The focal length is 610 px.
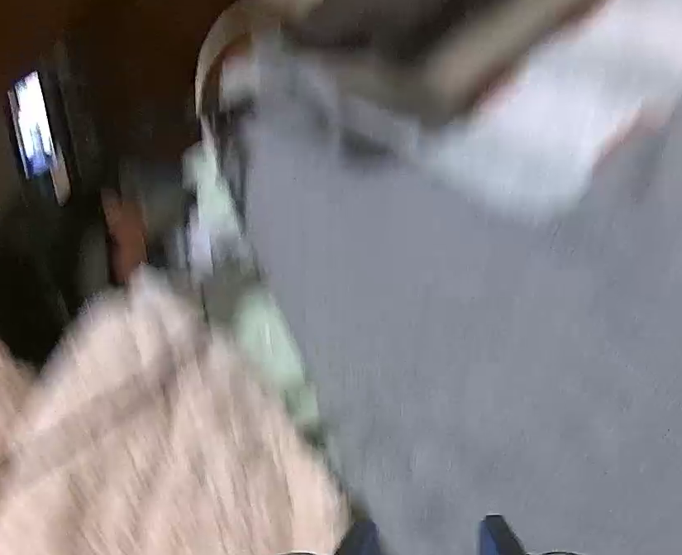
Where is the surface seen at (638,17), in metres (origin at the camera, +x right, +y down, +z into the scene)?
(0.263, -0.257, 0.490)

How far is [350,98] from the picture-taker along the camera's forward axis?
27.19 inches

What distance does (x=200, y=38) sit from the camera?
0.813 metres

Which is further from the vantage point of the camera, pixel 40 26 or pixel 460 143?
pixel 40 26

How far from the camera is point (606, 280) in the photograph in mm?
343

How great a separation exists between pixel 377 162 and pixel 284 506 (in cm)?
36.9

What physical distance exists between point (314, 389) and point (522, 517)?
178 millimetres

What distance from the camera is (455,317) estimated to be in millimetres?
400

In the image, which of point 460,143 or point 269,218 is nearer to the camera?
point 460,143

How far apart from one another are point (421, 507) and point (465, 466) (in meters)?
0.034

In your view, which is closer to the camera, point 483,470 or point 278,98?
point 483,470

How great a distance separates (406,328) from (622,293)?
0.150 m

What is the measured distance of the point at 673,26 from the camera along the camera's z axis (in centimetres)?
45.7

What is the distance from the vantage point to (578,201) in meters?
0.397

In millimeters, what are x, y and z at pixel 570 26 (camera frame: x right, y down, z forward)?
(213, -256, 539)

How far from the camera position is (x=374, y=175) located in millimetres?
563

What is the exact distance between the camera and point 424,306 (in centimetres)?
42.3

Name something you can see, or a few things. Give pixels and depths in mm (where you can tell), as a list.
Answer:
- grey garment (599, 318): 329 mm
- beige knit garment (103, 442)
